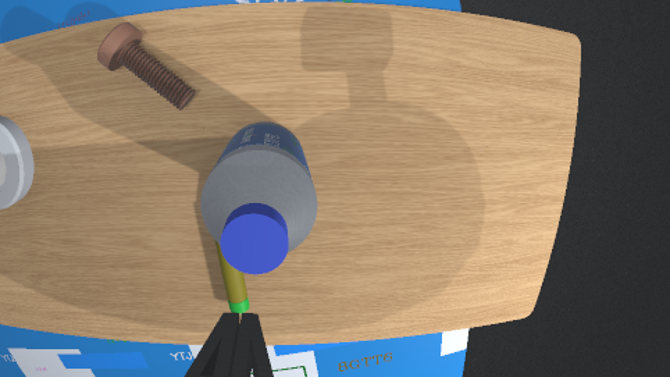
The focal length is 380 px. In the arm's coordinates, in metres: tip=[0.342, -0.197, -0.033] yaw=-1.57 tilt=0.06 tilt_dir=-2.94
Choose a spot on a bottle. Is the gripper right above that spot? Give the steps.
Bottle: pixel (259, 192)
Spot straight below the gripper: (252, 236)
Gap right in the image ~ 0.002 m
Gap up in the image ~ 0.012 m
Image right, in the arm's axes = (cos(yaw), sin(yaw)) = (cos(-1.57), sin(-1.57)) = (0.001, -1.000)
Image up, in the arm's axes = (-sin(yaw), cos(yaw)) = (1.000, 0.001)
Move = gap right * image right + gap up * image up = 0.002 * (0.001, -1.000) + 0.012 * (1.000, 0.001) = (0.012, -0.002) m
Goal = tip + move = (0.342, -0.197) + (0.012, -0.002) = (0.354, -0.199) m
Length of the move = sqrt(0.012**2 + (-0.002)**2) = 0.012 m
Lined up (within 0.02 m)? 0.012 < 0.02, so yes
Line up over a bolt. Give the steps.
Bolt: pixel (142, 64)
Spot straight below the gripper: (252, 236)
Gap right in the image ~ -0.088 m
Gap up in the image ~ 0.075 m
Image right, in the arm's axes = (cos(yaw), sin(yaw)) = (cos(-1.57), sin(-1.57)) = (0.001, -1.000)
Image up, in the arm's axes = (-sin(yaw), cos(yaw)) = (1.000, 0.001)
Move = gap right * image right + gap up * image up = -0.088 * (0.001, -1.000) + 0.075 * (1.000, 0.001) = (0.075, 0.088) m
Goal = tip + move = (0.342, -0.197) + (0.075, 0.088) = (0.417, -0.109) m
Length of the move = sqrt(0.075**2 + 0.088**2) = 0.116 m
Lined up before the move (within 0.02 m)? 0.116 >= 0.02, so no
